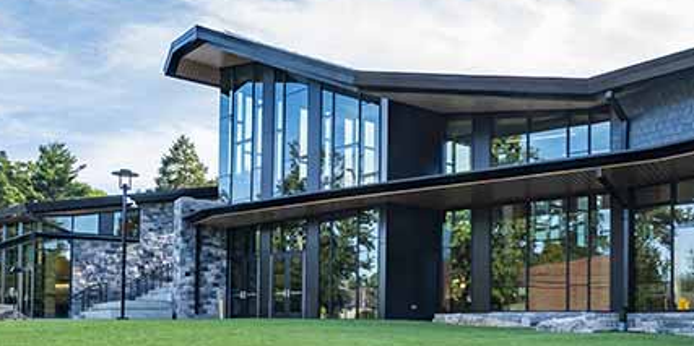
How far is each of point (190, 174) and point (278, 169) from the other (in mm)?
40532

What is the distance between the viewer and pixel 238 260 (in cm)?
2392

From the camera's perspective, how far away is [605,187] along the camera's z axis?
15650mm

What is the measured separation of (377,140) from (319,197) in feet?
8.68

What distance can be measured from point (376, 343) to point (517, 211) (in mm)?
9568

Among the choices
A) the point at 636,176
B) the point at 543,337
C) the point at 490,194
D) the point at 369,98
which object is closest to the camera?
the point at 543,337

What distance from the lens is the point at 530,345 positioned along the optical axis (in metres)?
9.63

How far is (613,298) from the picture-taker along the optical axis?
628 inches

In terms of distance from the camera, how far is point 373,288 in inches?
764

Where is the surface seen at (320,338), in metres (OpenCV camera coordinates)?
(-0.37, 2.45, 10.26)

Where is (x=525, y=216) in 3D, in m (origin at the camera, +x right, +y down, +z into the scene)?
(4.61, 1.14, 17.90)

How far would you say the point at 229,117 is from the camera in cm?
2441

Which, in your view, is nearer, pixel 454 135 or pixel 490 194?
pixel 490 194

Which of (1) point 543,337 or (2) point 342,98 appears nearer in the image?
(1) point 543,337

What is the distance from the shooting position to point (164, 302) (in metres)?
24.2

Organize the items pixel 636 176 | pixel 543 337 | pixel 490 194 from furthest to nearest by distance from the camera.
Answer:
pixel 490 194, pixel 636 176, pixel 543 337

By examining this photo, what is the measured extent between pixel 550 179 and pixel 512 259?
3.35 m

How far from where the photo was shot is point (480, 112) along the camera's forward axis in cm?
2037

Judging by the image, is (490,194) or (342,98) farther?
(342,98)

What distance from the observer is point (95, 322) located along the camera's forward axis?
47.9ft

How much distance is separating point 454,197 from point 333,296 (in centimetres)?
485

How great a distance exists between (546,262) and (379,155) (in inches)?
225

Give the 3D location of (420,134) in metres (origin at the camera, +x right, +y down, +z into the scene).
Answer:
(2.18, -1.12, 20.83)
